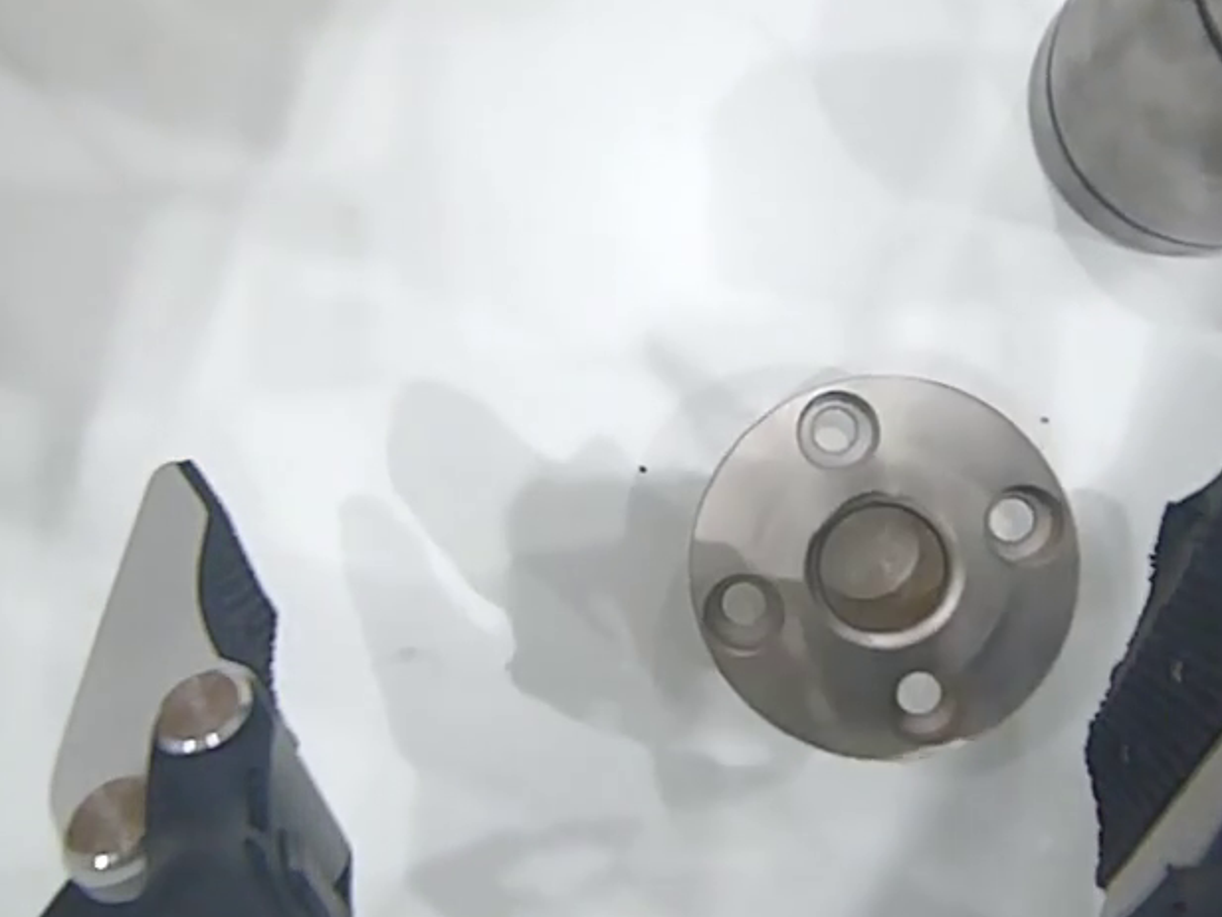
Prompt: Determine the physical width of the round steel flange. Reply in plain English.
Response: The round steel flange: about 56 mm.

